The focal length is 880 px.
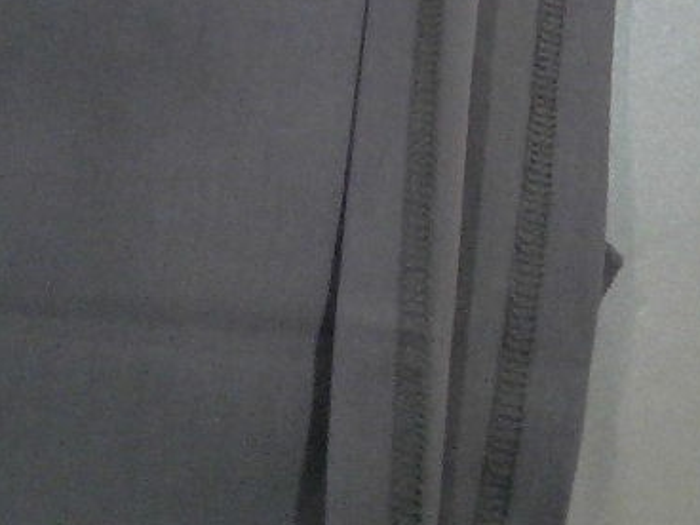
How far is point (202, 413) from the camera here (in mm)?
191

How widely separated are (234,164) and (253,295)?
31 mm

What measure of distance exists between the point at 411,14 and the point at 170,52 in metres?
0.06

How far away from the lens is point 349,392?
19.6 centimetres

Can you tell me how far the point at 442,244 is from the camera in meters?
0.21

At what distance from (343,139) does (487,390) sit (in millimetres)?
68

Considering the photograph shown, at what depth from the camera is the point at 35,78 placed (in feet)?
0.66

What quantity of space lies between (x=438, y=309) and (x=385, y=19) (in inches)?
2.89

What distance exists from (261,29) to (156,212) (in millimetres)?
52

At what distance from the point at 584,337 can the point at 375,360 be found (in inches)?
1.97

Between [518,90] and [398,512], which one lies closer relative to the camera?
[398,512]

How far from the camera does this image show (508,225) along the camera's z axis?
0.21 m

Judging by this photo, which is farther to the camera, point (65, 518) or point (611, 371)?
point (611, 371)

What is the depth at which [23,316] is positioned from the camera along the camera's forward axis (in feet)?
0.62

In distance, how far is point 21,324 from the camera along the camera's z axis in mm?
190

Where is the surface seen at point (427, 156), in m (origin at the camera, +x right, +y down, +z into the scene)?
(0.019, -0.025, 0.210)

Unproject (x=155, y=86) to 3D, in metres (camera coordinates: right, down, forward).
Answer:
(-0.046, -0.041, 0.205)

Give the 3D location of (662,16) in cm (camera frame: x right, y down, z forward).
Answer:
(8.4, -6.6, 23.1)

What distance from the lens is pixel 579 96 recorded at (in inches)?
8.66

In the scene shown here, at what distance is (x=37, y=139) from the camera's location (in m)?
0.20

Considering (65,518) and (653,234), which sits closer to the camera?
(65,518)
